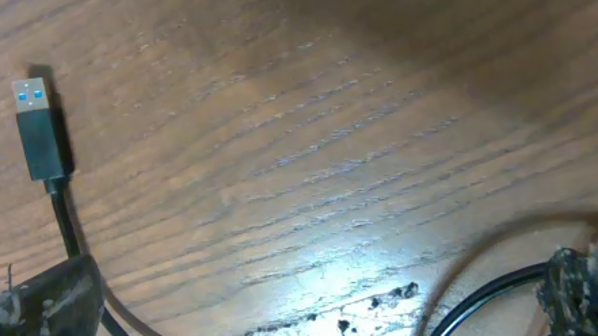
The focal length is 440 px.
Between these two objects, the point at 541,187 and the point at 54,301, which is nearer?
the point at 54,301

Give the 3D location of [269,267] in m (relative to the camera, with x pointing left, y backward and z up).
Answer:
(0.011, -0.174, -0.038)

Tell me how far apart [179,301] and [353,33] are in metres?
0.129

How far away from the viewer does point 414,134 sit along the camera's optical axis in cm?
14.9

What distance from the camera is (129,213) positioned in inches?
7.26

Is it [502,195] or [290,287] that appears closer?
[502,195]

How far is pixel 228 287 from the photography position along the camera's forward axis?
0.592ft

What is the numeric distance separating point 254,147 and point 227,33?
0.042 m

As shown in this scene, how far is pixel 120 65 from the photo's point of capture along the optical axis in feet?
0.559

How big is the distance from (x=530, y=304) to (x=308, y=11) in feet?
0.415

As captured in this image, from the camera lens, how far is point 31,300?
77 millimetres

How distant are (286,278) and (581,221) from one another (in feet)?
0.344

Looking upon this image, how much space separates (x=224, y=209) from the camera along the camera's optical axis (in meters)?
0.173

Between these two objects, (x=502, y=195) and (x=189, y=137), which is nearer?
(x=502, y=195)

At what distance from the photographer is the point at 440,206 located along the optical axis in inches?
5.98

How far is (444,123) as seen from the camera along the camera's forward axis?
0.478ft

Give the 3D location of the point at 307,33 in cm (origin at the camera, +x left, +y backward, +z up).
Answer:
(-0.3, -15.0, 4.7)

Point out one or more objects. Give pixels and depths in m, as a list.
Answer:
- blue-tipped plug (40, 137): 0.181 m
